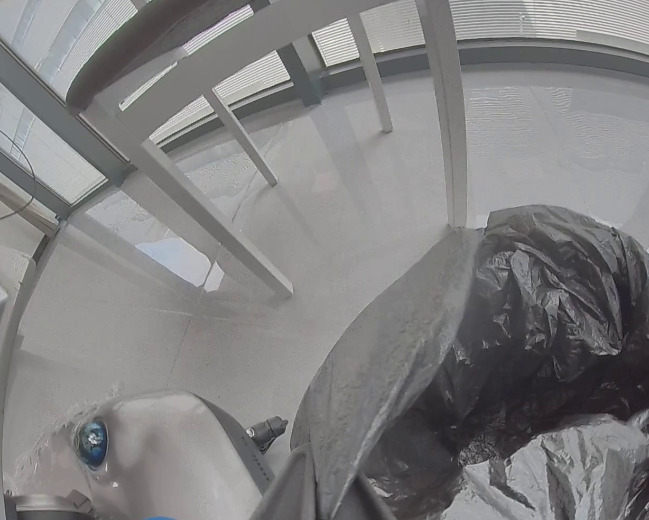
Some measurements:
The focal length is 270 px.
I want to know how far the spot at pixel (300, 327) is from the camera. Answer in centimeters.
Roughly 45.9 cm from the viewpoint.

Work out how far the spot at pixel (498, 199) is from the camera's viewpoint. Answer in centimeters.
That's 45.0 cm.

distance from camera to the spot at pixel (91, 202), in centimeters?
It's about 158.8 cm away.

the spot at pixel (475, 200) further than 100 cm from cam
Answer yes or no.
no

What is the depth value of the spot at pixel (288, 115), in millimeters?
It's roughly 931 mm from the lens.

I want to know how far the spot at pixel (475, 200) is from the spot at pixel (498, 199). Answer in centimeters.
Approximately 4.3 cm.

